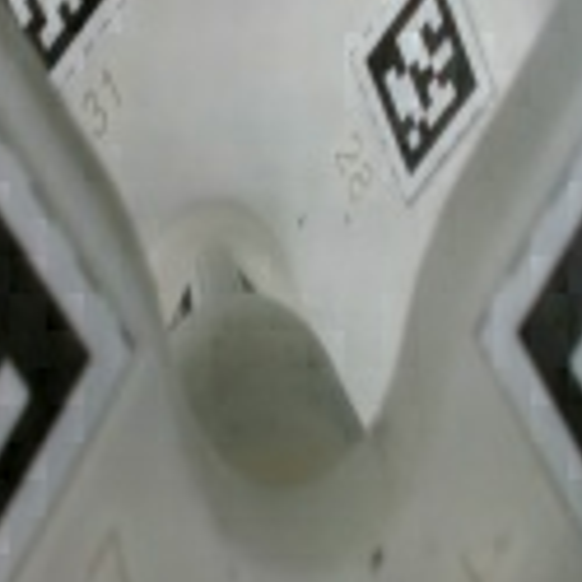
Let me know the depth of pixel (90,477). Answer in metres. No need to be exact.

About 0.06 m from the camera.

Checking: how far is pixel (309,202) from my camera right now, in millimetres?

180 mm.

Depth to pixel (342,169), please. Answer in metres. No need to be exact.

Looks like 0.18 m.

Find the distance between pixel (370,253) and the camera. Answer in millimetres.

184 mm.

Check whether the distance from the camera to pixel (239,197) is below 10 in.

Yes.

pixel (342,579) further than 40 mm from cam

Yes.

